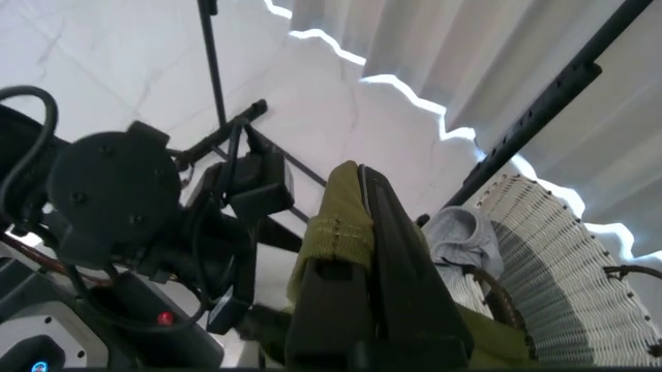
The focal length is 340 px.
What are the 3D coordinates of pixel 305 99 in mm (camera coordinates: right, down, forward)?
(-85, -352, 1358)

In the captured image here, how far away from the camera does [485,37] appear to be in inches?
44.33

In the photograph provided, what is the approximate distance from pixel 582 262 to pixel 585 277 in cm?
3.0

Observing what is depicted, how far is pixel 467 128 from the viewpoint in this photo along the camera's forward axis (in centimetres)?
135.8

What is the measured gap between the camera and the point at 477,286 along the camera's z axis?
529 mm

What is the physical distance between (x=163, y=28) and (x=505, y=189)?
1483 mm

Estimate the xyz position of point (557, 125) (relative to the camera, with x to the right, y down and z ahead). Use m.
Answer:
(0.804, -0.213, 1.150)

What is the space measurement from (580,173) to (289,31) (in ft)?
4.43

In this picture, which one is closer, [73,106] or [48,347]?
[48,347]

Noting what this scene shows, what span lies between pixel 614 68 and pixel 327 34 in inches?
43.36

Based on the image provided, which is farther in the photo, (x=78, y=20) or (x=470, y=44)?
(x=78, y=20)

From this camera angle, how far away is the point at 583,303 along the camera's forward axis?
0.68 metres

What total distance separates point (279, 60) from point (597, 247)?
1.29 metres

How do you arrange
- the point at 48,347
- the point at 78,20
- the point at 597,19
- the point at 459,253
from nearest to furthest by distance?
the point at 48,347
the point at 459,253
the point at 597,19
the point at 78,20

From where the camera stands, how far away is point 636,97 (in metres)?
0.95

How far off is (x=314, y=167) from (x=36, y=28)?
4.128 ft

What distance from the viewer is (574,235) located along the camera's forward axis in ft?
2.22

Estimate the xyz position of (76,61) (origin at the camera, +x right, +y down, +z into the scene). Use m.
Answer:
(-0.956, -0.479, 1.266)

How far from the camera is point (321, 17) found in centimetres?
152.7

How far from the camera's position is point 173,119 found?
119.1 cm

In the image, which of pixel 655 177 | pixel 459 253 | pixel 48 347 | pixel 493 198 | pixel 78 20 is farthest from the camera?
pixel 78 20

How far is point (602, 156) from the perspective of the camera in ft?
3.66

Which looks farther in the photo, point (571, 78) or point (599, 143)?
point (599, 143)
